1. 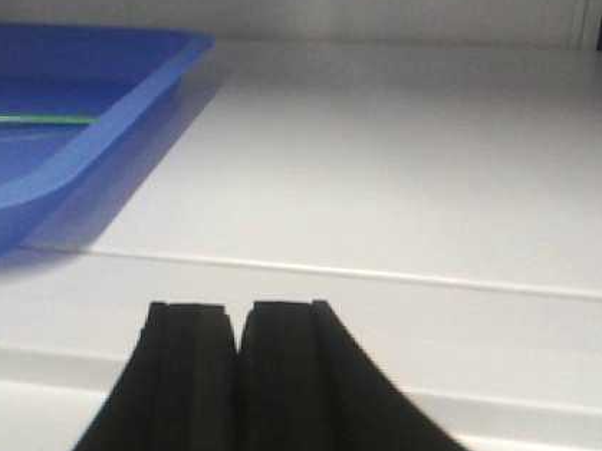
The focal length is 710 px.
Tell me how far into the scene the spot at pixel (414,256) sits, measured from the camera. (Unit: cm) It's 23.7 cm away.
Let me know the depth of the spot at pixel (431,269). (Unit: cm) Roughly 23.0 cm from the viewpoint.
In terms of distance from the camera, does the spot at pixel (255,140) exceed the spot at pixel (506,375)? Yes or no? yes
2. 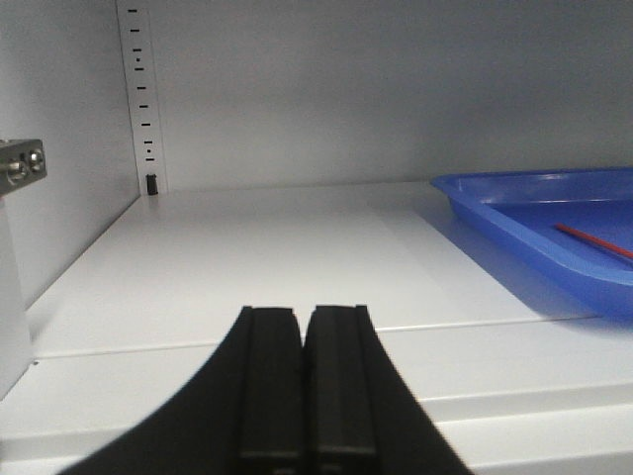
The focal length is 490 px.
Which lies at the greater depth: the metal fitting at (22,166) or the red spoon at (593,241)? The red spoon, by depth.
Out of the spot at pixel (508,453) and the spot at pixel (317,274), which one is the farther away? The spot at pixel (317,274) is the more distant one.
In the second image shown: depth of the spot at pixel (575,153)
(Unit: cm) Maybe 62.0 cm.
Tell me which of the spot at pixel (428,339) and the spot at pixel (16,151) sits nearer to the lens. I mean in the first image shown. The spot at pixel (428,339) is closest.
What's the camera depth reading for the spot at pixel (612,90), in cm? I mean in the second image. Maybe 60.4 cm.
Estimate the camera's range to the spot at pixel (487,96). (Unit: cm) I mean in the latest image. Roughly 58.8 cm from the viewpoint.
